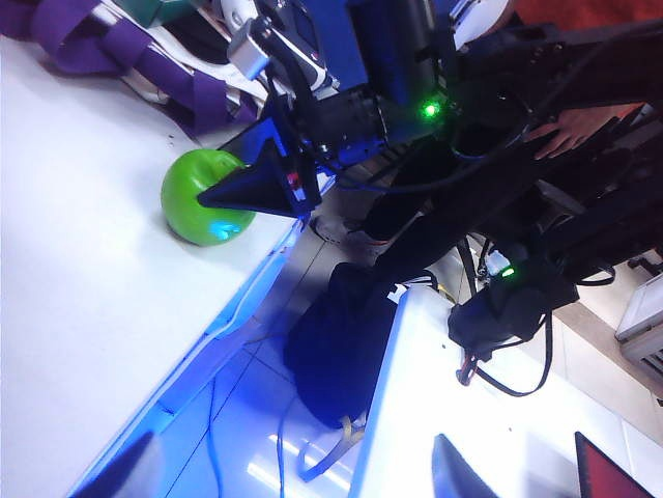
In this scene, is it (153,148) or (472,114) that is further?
(153,148)

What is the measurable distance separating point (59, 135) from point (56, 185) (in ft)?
0.197

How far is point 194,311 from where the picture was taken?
380 mm

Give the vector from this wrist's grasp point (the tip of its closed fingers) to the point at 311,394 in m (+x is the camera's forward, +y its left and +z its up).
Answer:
(1.314, 0.078, -0.394)

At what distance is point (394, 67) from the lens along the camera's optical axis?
33.8 centimetres

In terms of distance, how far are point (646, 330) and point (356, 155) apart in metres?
2.637

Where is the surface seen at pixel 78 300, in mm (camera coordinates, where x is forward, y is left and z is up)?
(335, 186, -35)

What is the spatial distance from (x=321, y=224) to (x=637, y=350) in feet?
5.918

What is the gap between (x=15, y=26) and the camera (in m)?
0.442

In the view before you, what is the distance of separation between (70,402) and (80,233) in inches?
5.28

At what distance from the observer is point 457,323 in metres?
0.534

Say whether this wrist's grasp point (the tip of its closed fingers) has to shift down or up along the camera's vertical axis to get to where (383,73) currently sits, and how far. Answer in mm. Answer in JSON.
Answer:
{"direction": "up", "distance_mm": 167}

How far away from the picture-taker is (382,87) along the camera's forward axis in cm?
35.3

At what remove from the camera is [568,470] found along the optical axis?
1.691ft

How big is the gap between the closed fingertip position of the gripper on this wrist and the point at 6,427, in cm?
25.8

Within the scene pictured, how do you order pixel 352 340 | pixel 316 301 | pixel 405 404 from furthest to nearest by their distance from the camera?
1. pixel 316 301
2. pixel 352 340
3. pixel 405 404

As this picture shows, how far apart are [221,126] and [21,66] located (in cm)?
18.8

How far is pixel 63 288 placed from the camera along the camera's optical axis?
33.4 centimetres

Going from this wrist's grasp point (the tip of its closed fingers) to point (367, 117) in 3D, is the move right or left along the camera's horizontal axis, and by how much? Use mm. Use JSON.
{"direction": "right", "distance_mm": 30}

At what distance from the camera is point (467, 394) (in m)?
0.500

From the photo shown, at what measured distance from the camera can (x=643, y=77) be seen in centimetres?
33.0

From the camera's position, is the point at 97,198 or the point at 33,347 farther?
the point at 97,198

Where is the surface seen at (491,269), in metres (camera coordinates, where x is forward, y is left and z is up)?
(0.500, -0.161, -0.020)

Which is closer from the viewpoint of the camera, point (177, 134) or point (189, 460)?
point (177, 134)

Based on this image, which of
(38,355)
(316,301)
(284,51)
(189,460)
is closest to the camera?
(38,355)

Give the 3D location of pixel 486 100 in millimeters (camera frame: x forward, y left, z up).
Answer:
(348, -108, 111)

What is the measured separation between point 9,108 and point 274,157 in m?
0.250
